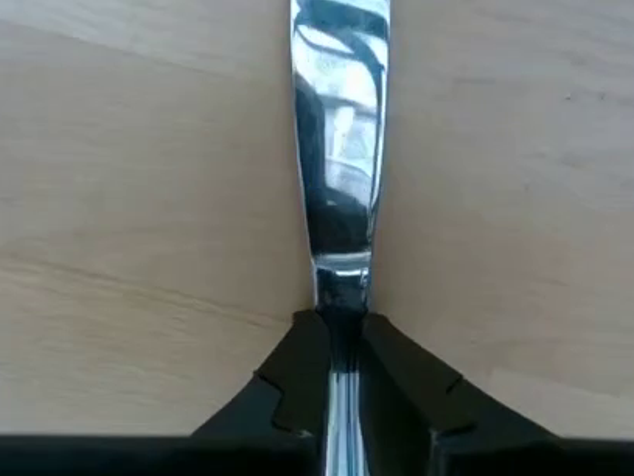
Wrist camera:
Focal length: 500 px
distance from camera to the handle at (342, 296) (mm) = 97
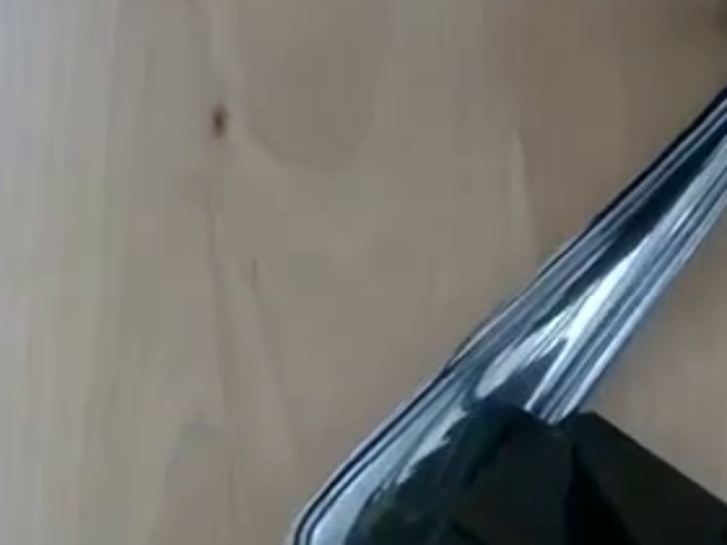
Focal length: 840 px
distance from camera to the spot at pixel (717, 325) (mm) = 89
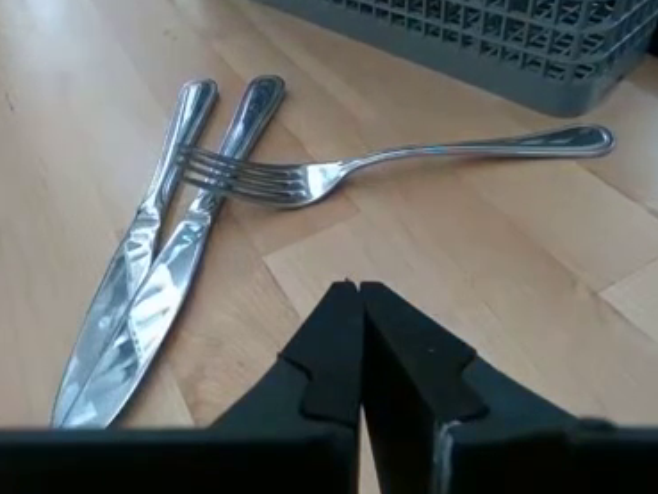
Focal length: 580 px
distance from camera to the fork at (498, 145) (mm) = 261
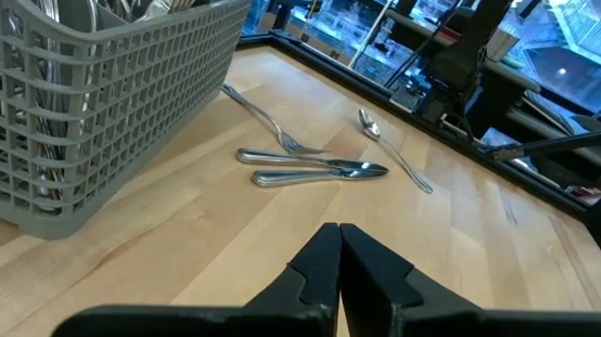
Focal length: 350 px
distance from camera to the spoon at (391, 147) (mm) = 554
